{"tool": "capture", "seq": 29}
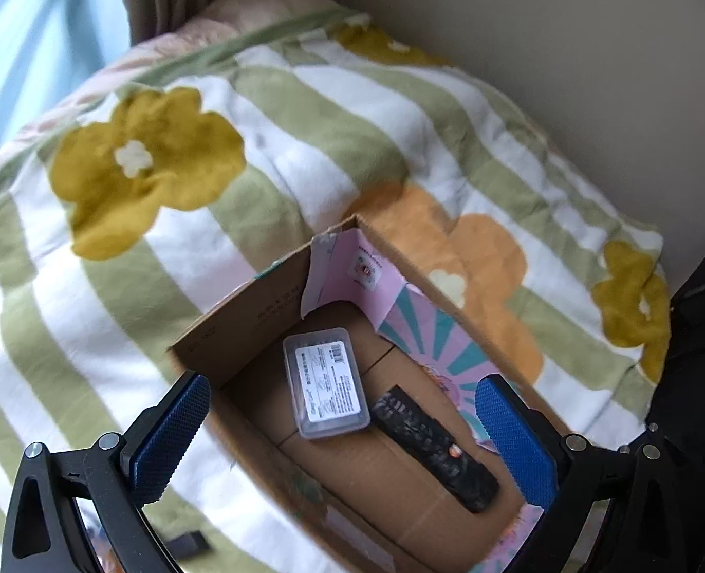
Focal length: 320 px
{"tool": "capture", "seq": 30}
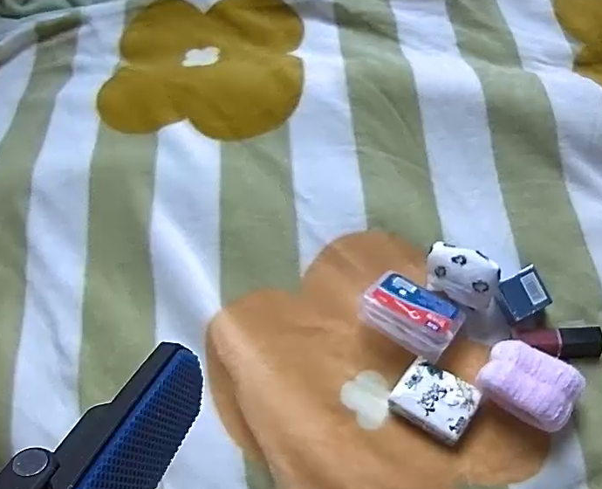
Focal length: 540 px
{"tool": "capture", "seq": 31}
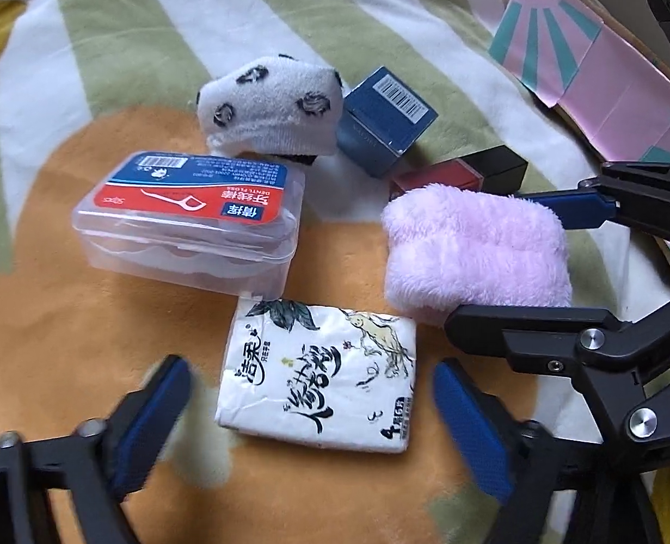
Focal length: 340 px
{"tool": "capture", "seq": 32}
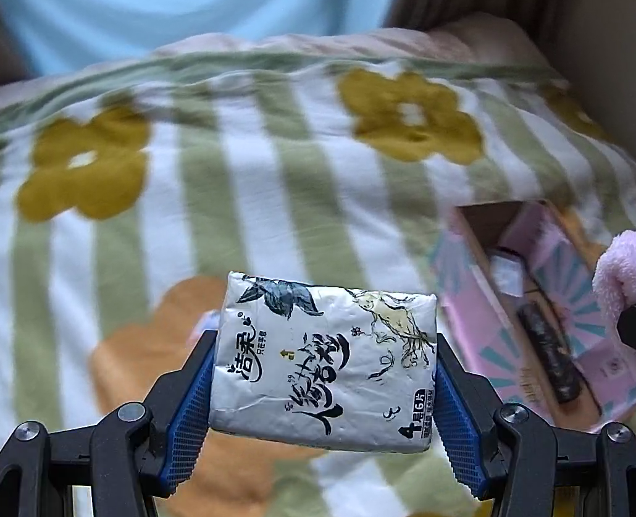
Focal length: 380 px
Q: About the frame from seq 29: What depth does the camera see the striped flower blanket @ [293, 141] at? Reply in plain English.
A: The distance between the lens and the striped flower blanket @ [293, 141] is 32 centimeters.
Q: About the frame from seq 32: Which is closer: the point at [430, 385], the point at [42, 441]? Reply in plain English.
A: Checking the point at [430, 385] against the point at [42, 441], the one with less depth is the point at [42, 441].
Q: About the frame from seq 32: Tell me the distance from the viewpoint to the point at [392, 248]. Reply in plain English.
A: Seen from the camera, the point at [392, 248] lies at a depth of 51 centimeters.
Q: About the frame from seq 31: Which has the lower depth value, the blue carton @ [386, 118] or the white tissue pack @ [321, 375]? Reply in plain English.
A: The nearer to the camera, of the blue carton @ [386, 118] and the white tissue pack @ [321, 375], is the white tissue pack.
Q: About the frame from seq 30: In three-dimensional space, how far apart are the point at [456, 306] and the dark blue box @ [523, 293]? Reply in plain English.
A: The straight-line distance between the point at [456, 306] and the dark blue box @ [523, 293] is 6 centimeters.
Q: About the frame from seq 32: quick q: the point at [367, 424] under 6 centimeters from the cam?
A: No
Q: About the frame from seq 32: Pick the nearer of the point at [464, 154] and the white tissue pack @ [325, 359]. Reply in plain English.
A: Checking the point at [464, 154] against the white tissue pack @ [325, 359], the one with less depth is the white tissue pack @ [325, 359].
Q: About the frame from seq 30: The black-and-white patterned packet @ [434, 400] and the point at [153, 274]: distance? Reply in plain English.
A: Measured point to point, the black-and-white patterned packet @ [434, 400] and the point at [153, 274] are 26 centimeters apart.
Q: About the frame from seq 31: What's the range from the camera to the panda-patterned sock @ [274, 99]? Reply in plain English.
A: The distance between the camera and the panda-patterned sock @ [274, 99] comes out to 12 centimeters.
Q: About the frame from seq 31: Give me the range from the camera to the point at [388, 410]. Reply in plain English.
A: Relative to the camera, the point at [388, 410] sits at a depth of 10 centimeters.
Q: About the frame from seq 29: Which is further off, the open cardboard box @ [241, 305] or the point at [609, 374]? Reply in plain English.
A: Looking at the open cardboard box @ [241, 305] and the point at [609, 374], the one further back is the point at [609, 374].
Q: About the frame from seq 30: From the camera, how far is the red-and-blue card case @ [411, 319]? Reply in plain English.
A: Seen from the camera, the red-and-blue card case @ [411, 319] lies at a depth of 41 centimeters.
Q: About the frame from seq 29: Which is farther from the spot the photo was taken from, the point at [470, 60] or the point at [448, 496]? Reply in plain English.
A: Between the point at [470, 60] and the point at [448, 496], the more distant from the lens is the point at [470, 60].
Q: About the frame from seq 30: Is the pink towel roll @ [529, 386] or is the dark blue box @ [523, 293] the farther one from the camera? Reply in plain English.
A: For the pink towel roll @ [529, 386] versus the dark blue box @ [523, 293], the deeper object is the dark blue box.
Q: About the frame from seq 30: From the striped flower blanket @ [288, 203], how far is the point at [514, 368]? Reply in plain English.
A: Going straight from the striped flower blanket @ [288, 203] to the point at [514, 368] covers 25 centimeters.
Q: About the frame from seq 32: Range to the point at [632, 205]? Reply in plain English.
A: The point at [632, 205] has a depth from the camera of 57 centimeters.
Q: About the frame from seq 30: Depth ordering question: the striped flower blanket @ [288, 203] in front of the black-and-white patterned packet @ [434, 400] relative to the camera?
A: No
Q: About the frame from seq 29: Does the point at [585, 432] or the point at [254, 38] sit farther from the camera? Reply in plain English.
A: Checking the point at [585, 432] against the point at [254, 38], the farther from the camera turns out to be the point at [254, 38].
